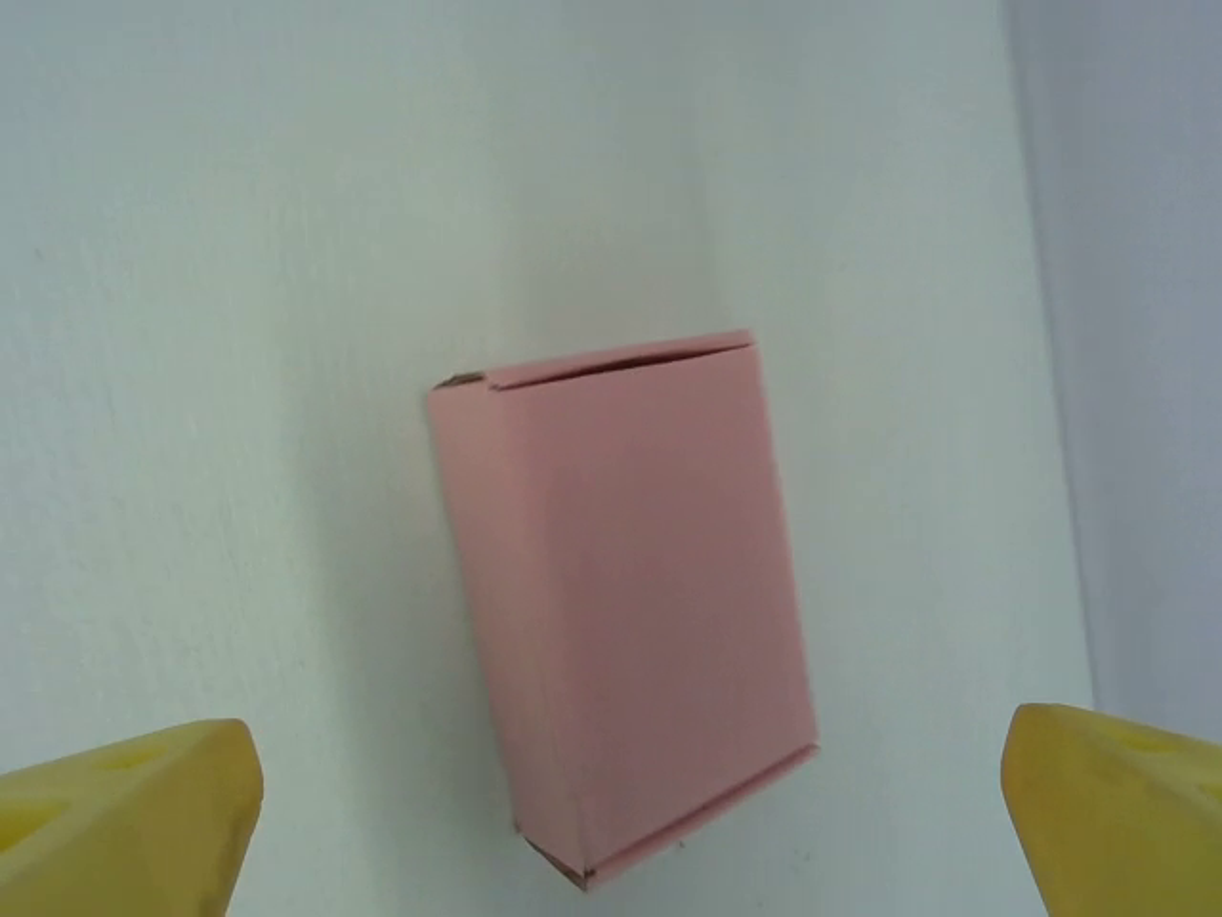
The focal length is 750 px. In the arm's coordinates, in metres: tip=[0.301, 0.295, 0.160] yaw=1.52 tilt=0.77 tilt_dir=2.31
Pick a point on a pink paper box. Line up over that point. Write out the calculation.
Pink paper box: pixel (621, 602)
Where the gripper would land: (334, 611)
Gap right in the picture ≈ 0.065 m
Gap up in the picture ≈ 0.002 m
Picture right, in the arm's axes = (cos(yaw), sin(yaw)) = (cos(1.52), sin(1.52)) = (0.051, 0.999)
Picture up, in the arm's axes = (-sin(yaw), cos(yaw)) = (-0.999, 0.051)
Move = gap right × picture right + gap up × picture up = 0.065 × (0.051, 0.999) + 0.002 × (-0.999, 0.051) = (0.001, 0.065) m
Goal = tip + move = (0.301, 0.295) + (0.001, 0.065) = (0.302, 0.360) m
Distance to move = √(0.001² + 0.065²) = 0.065 m
Lined up already (within 0.02 m)? 0.065 ≥ 0.02, so no
